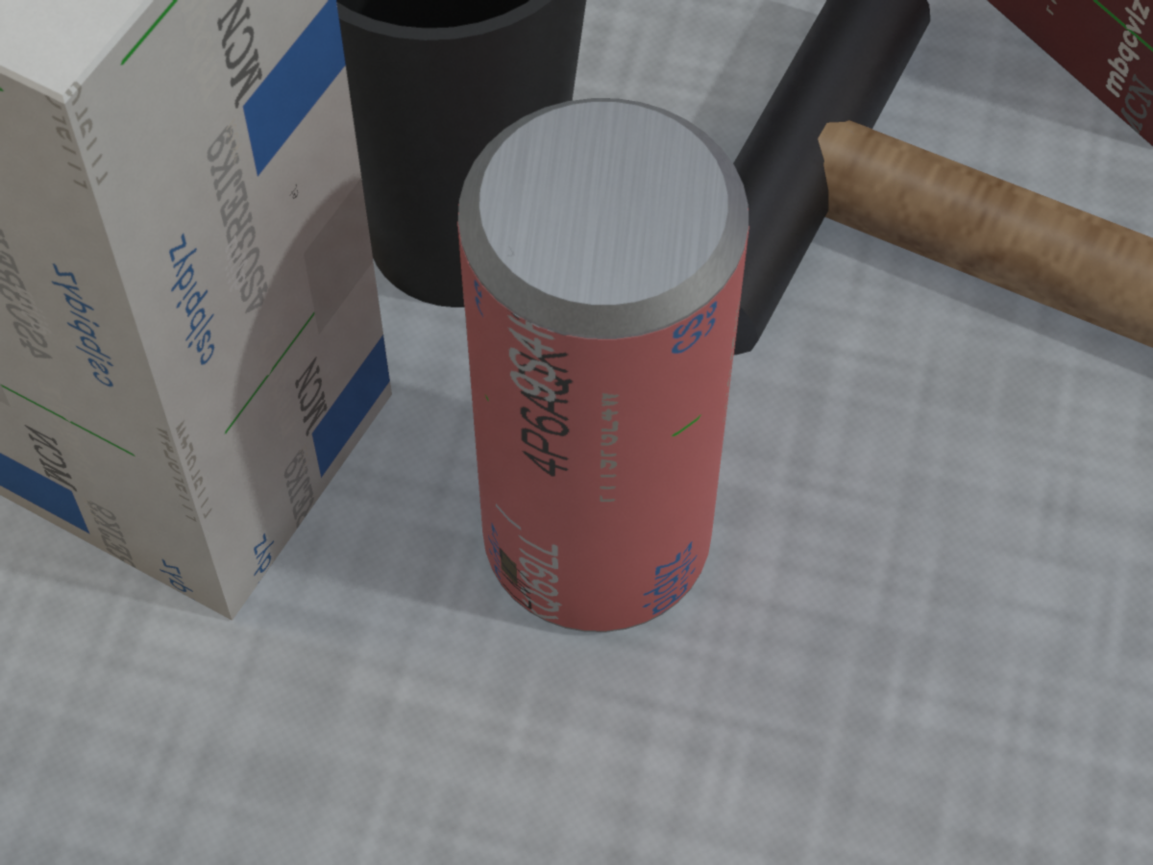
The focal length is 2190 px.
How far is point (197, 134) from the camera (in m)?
0.38
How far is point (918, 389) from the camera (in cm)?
53.2
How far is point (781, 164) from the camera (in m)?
0.53
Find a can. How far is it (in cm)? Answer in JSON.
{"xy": [601, 354], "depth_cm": 39.1}
